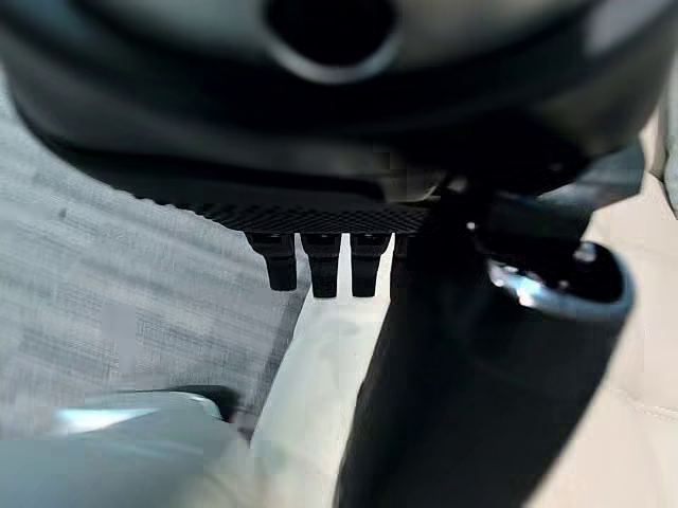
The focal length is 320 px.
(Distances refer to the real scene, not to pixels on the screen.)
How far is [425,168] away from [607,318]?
0.156 ft

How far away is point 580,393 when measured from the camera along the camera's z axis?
7.5 cm

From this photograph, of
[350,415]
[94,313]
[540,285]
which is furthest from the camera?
[94,313]

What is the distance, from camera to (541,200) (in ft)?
0.203

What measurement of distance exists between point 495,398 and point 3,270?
0.876 m

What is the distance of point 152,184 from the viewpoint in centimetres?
6.7

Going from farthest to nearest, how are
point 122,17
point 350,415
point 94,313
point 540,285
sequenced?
point 94,313 > point 350,415 > point 540,285 > point 122,17

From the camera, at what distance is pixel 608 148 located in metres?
0.060

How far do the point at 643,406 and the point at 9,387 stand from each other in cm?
94.0

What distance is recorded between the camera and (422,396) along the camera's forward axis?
0.249ft

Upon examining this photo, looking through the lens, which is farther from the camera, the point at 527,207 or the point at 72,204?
the point at 72,204

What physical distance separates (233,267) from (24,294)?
14.78 inches

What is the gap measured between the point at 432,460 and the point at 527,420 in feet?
0.079

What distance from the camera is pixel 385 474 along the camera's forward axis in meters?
0.085

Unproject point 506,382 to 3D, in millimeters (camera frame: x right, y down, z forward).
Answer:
(32, 24, 67)

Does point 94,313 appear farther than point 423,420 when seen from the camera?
Yes

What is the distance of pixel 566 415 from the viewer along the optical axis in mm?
79

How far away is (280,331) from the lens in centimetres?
70.5

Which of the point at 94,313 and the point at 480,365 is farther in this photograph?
the point at 94,313

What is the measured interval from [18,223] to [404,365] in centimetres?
87.1

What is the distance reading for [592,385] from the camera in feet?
0.246

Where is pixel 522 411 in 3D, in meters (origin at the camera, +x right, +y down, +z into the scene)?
(0.038, 0.032, 0.072)

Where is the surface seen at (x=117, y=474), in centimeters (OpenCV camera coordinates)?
(-12.6, 11.1, 17.0)
